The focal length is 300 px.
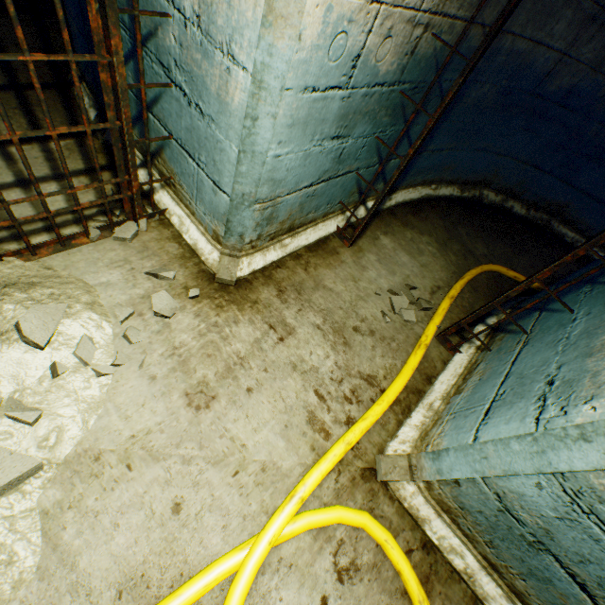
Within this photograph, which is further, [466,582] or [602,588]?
[466,582]

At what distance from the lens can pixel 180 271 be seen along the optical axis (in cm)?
212

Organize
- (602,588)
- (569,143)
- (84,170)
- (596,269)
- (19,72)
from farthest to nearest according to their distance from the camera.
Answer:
(569,143)
(19,72)
(84,170)
(596,269)
(602,588)

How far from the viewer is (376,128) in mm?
2082

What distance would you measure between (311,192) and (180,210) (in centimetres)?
98

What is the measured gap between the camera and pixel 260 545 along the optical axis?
1.40 metres

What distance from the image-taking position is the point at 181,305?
78.6 inches

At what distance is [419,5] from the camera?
1.45 m

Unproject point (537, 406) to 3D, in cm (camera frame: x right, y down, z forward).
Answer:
(102, 45, 132)

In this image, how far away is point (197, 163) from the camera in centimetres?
184

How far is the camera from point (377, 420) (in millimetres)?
2037

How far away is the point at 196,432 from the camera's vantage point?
1.65 meters

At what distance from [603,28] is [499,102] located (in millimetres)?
906

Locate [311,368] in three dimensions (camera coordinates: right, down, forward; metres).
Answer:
(0.06, 0.45, 2.07)

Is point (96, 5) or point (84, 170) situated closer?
point (96, 5)

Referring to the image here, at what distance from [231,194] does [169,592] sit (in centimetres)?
192

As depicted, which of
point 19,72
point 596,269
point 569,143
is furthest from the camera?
point 569,143

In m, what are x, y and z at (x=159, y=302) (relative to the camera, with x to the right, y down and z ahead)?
(-0.90, 0.00, 1.90)

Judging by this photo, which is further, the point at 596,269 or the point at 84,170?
the point at 84,170

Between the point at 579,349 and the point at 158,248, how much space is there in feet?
8.32

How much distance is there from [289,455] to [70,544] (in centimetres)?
103

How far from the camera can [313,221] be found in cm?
259

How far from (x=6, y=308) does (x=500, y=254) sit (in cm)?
453
